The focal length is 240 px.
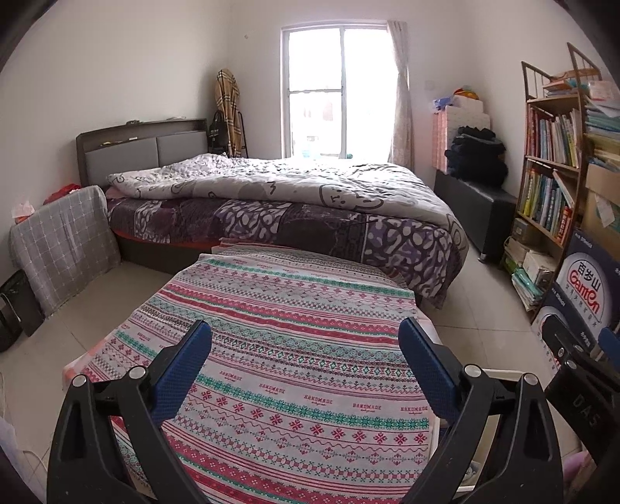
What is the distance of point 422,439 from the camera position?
220 millimetres

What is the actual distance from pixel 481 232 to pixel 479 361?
848 millimetres

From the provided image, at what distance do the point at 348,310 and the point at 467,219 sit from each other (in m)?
1.395

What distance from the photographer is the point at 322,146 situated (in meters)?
2.578

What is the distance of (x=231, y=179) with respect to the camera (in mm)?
900

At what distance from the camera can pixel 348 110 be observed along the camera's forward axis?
7.450ft

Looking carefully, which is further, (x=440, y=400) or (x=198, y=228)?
(x=198, y=228)

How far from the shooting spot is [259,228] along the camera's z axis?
75.1 centimetres

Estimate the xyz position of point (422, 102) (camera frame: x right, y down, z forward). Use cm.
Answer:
(123.2, -161.3, 189.3)

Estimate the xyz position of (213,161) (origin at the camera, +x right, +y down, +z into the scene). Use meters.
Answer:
(-0.804, -0.839, 1.863)

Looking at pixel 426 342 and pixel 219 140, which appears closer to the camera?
pixel 426 342

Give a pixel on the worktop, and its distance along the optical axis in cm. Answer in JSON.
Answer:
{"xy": [295, 349], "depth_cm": 38.5}

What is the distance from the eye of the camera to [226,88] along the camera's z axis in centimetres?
214.3

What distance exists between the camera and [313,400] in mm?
297

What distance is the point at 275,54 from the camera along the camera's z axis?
6.785 ft

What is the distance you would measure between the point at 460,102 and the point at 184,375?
2.465 metres

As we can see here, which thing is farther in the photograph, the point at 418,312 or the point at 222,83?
the point at 222,83

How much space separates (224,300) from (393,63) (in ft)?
9.070
